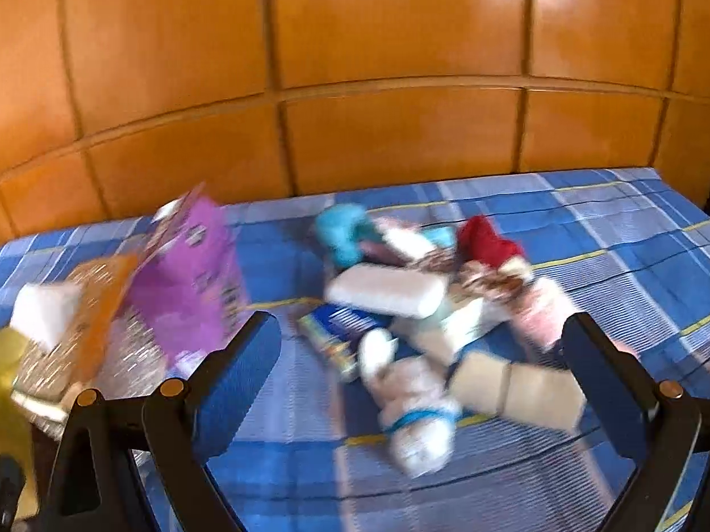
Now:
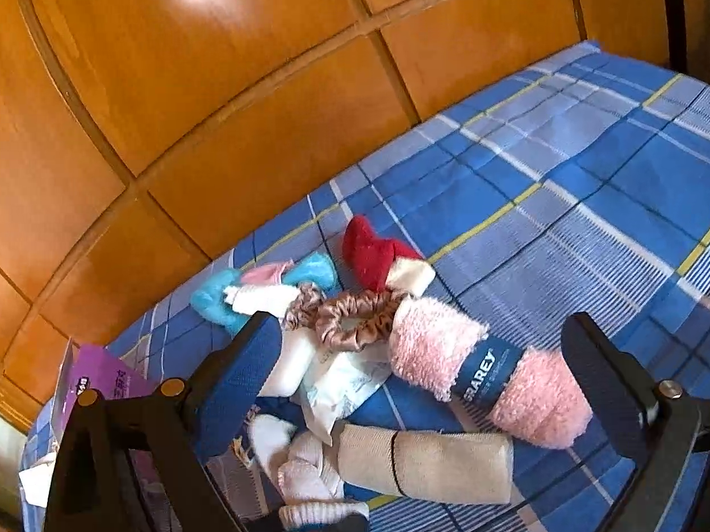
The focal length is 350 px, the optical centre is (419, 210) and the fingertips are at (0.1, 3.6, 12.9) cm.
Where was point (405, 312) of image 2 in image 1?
[541, 285]
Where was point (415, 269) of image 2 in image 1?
[522, 268]
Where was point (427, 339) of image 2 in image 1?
[554, 305]
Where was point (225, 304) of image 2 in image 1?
[351, 230]
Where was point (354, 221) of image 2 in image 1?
[477, 218]
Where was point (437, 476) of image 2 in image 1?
[537, 398]
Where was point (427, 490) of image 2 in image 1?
[524, 410]
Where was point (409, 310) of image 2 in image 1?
[544, 285]
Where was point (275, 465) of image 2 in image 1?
[379, 374]
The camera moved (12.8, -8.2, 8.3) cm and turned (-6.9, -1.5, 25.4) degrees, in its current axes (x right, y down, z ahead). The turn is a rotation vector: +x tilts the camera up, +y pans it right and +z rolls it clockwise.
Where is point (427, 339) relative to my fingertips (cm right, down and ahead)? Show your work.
In image 1: (554, 305)
Lens distortion: too large to triangulate
Depth ~ 18.6 cm
Right of the camera ~ 0.4 cm
Down from the camera ~ 7.2 cm
From the fingertips = (right, down, depth) - fingertips = (0.4, 7.2, 18.6) - (0.1, 3.6, 12.9) = (0.3, 3.6, 5.7) cm
Between the fingers? no
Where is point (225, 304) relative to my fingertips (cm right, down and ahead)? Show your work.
In image 1: (351, 230)
Lens distortion: too large to triangulate
Depth ~ 28.5 cm
Right of the camera ~ -18.2 cm
Down from the camera ~ 8.8 cm
From the fingertips = (right, down, depth) - fingertips = (-18.2, 8.8, 28.5) - (0.1, 3.6, 12.9) = (-18.3, 5.2, 15.6) cm
Between the fingers? no
